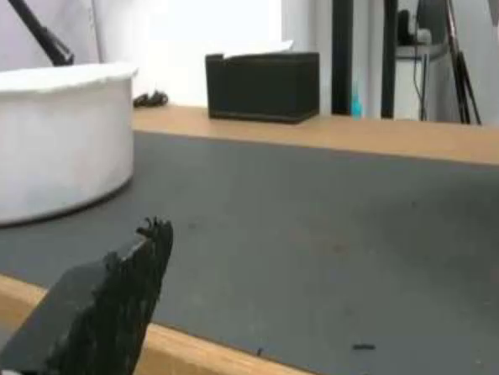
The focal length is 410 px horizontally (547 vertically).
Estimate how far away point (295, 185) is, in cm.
48.9
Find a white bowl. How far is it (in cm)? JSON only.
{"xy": [19, 145], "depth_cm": 37.8}
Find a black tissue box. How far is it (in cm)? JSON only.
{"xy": [271, 87], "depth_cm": 77.3}
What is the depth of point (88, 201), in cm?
44.3
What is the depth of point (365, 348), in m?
0.25
